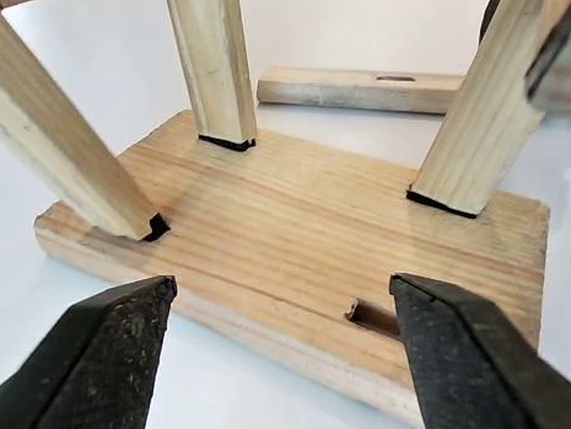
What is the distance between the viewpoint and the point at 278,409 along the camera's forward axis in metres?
0.146

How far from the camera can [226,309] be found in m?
0.154

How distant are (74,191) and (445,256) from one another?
0.168 metres

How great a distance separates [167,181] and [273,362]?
12.0cm

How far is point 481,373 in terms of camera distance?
5.9cm

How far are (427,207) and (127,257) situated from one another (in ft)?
0.516

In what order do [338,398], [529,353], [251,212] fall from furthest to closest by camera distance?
[251,212] > [338,398] > [529,353]

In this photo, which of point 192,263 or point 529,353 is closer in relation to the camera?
point 529,353

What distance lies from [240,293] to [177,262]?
3.6 centimetres

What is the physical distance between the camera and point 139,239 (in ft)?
0.577

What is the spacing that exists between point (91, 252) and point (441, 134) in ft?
0.595

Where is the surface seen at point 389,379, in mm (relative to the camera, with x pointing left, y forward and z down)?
(-38, 132, 60)

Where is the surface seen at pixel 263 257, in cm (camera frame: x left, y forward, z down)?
(1.1, 17.5, 2.1)

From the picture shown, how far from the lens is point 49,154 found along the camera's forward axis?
139mm

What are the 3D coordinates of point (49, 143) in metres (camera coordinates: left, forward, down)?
(0.085, 0.136, -0.026)

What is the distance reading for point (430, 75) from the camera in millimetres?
315

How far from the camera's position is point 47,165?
0.470 ft

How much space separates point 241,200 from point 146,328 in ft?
0.424

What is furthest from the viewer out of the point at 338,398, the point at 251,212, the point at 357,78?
the point at 357,78

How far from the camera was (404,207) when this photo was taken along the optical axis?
0.205 metres

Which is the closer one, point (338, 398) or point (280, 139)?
point (338, 398)

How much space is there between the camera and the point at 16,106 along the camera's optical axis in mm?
125

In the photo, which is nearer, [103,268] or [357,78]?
[103,268]
